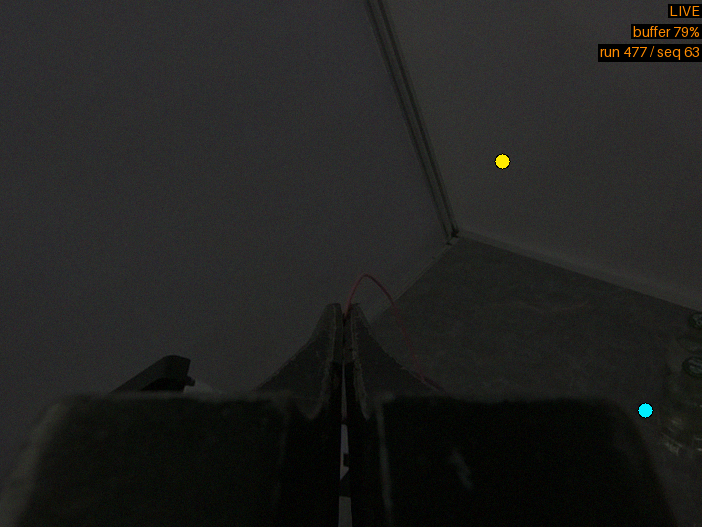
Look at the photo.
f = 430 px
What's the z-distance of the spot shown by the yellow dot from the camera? 84.1 centimeters
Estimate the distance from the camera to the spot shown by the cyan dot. 60.2 centimeters
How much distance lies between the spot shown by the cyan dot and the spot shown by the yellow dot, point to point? 48.7 centimeters
